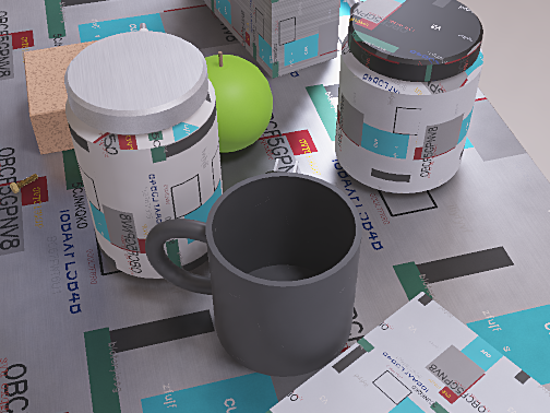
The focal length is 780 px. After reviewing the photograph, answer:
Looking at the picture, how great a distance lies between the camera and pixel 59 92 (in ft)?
1.715

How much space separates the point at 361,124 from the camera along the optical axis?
470 millimetres

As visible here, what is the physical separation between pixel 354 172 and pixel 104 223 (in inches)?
6.51

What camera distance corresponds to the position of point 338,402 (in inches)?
15.19

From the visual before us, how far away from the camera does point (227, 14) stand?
627 mm

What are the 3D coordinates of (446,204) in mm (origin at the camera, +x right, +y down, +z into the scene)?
(109, -1, 495)

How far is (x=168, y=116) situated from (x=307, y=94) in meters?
0.220

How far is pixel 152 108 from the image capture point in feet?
1.205

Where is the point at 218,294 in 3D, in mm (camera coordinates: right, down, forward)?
(-28, 44, 387)

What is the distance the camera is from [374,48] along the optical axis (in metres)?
0.436

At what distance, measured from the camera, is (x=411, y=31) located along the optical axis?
449 millimetres

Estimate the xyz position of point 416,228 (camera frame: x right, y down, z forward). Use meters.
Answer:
(0.087, 0.014, 0.481)

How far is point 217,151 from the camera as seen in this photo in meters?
0.422

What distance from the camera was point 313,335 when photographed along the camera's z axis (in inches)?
15.20
